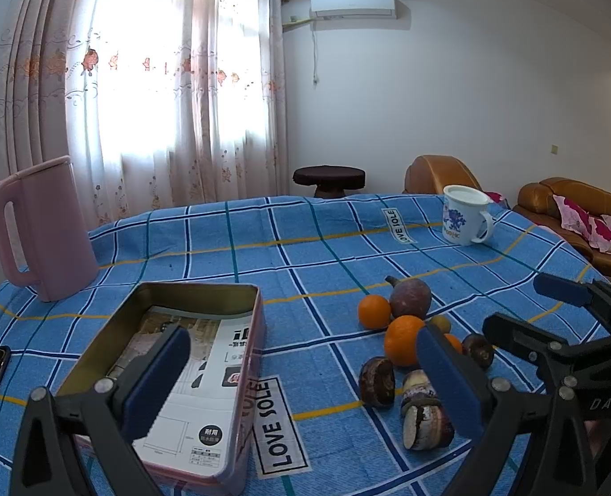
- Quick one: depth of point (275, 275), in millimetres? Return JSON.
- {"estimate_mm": 379}
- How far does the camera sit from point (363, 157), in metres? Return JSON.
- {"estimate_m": 2.477}
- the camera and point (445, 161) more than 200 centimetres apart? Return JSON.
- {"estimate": false}
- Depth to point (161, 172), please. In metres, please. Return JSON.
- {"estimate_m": 1.204}
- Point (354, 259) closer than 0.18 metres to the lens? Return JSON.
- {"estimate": false}
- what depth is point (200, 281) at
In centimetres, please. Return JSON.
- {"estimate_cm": 36.8}
